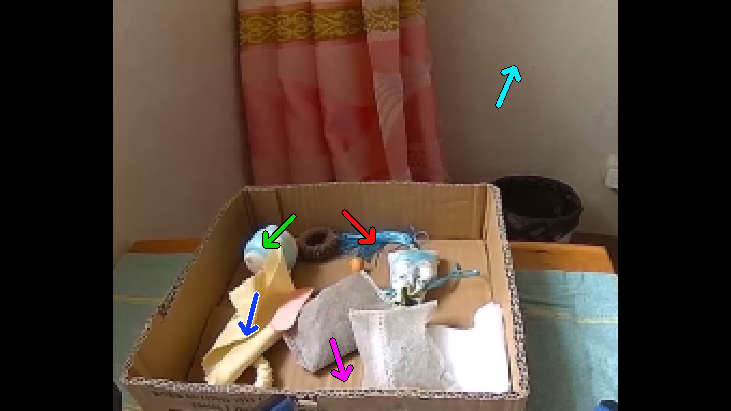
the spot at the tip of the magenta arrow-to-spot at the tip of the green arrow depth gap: 8 cm
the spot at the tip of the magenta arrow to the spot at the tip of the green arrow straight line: 14 cm
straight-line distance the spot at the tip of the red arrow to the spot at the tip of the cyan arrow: 83 cm
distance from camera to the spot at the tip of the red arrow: 45 cm
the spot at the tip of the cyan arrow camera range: 110 cm
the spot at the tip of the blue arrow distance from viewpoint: 34 cm
